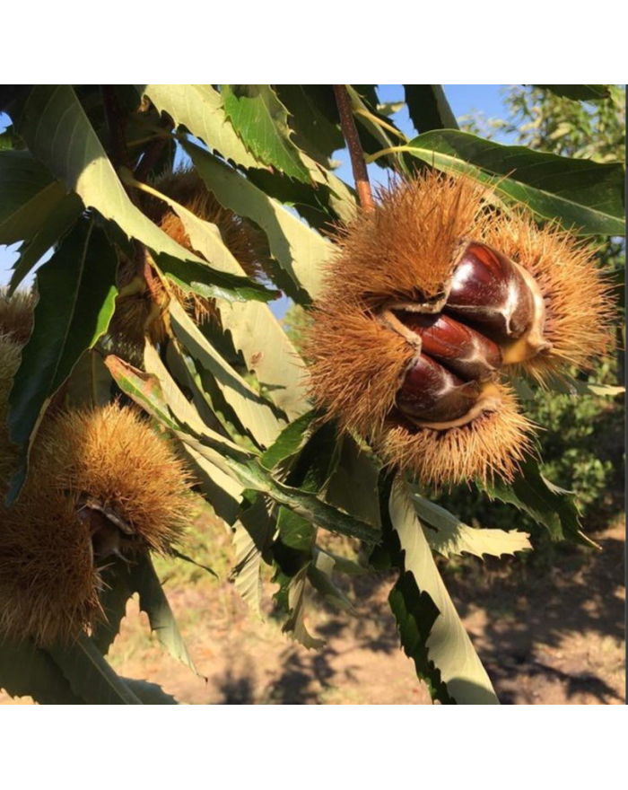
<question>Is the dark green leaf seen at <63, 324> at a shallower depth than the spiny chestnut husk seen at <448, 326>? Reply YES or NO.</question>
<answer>NO</answer>
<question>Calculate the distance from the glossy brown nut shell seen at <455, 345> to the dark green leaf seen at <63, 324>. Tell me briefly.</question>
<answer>I'd say 13.3cm.</answer>
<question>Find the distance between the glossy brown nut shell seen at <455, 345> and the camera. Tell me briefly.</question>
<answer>Approximately 35.7cm.</answer>
